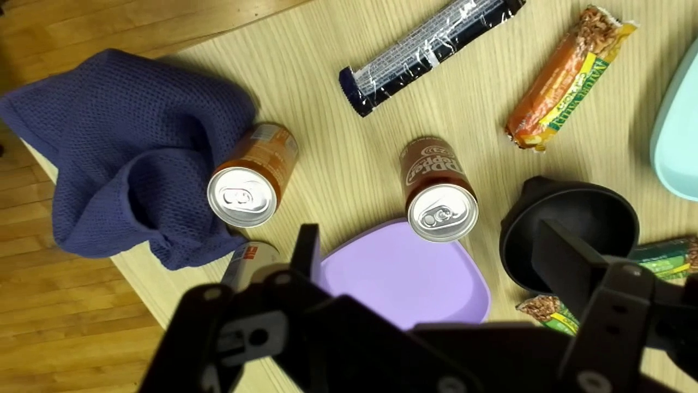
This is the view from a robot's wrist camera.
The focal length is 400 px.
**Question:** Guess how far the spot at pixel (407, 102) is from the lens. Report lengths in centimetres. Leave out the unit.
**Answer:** 37.2

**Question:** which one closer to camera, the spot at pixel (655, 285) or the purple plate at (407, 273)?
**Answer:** spot at pixel (655, 285)

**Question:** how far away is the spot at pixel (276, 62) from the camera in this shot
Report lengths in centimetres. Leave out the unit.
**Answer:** 36.2

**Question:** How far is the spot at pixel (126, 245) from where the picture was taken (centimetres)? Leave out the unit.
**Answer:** 40.9

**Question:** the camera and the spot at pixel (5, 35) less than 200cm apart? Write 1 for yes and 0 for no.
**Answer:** 1

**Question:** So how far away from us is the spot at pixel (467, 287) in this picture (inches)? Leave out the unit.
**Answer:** 18.1

